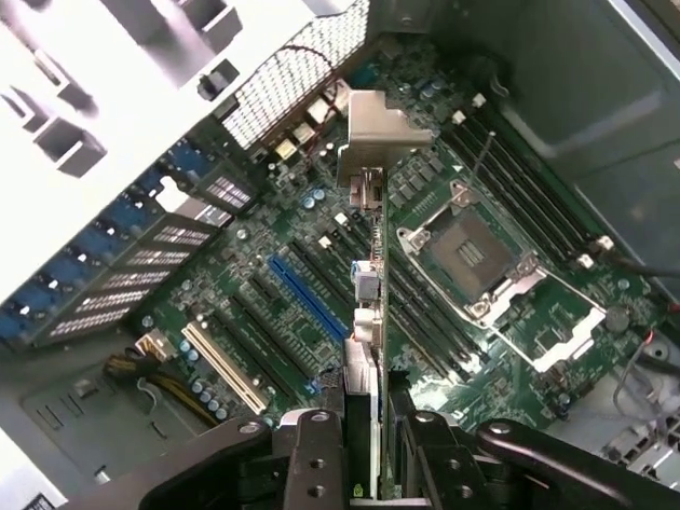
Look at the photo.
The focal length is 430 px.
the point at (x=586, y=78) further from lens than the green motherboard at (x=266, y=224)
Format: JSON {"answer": false}
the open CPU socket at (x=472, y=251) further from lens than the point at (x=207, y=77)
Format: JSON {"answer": true}
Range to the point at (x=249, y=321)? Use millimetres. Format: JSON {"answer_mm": 329}
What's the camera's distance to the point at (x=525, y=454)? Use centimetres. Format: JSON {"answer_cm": 9.1}
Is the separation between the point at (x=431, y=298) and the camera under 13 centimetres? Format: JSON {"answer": false}
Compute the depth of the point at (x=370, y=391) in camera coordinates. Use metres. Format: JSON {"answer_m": 0.135}
